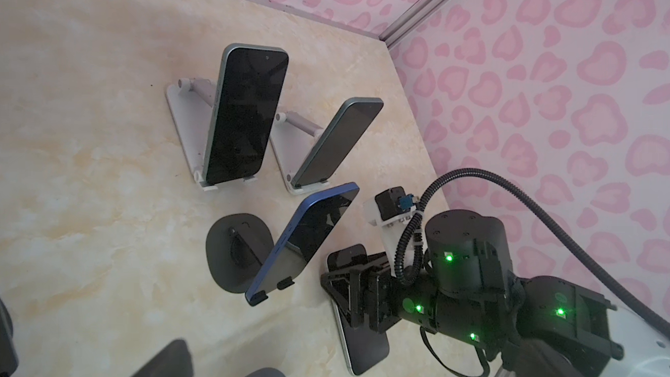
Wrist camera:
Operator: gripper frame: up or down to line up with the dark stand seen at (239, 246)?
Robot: In the gripper's own frame, the vertical direction toward the dark stand seen at (239, 246) is down.
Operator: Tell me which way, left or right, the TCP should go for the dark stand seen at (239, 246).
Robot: left
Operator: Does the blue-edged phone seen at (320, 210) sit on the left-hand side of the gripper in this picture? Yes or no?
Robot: Yes.
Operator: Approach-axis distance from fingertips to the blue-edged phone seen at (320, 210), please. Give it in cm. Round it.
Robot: Close to 18 centimetres.
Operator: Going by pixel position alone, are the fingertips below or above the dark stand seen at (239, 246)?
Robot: The fingertips appear below the dark stand seen at (239, 246) in the image.
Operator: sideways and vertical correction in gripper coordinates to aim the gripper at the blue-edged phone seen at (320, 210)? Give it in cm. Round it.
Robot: Move the gripper 3 centimetres left and 7 centimetres down.
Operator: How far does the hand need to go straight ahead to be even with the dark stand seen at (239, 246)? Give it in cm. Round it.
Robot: About 24 centimetres, forward only.
